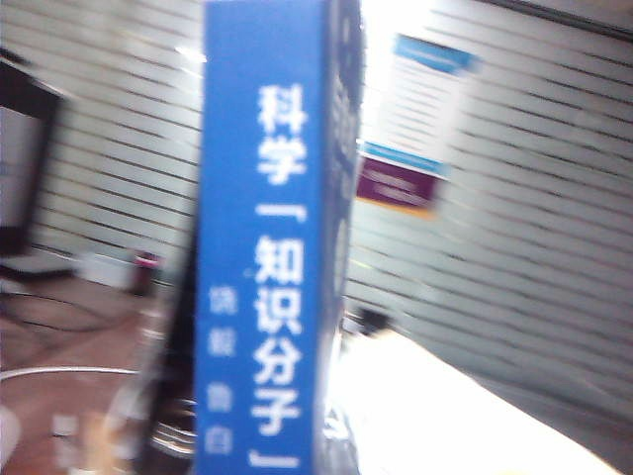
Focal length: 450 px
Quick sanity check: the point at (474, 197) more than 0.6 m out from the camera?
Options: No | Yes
Yes
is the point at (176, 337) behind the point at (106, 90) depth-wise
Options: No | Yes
No
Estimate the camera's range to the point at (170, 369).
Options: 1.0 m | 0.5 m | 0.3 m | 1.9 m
0.5 m
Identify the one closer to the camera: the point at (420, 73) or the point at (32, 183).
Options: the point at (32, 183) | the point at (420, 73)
the point at (32, 183)
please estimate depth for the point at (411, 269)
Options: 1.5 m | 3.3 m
1.5 m
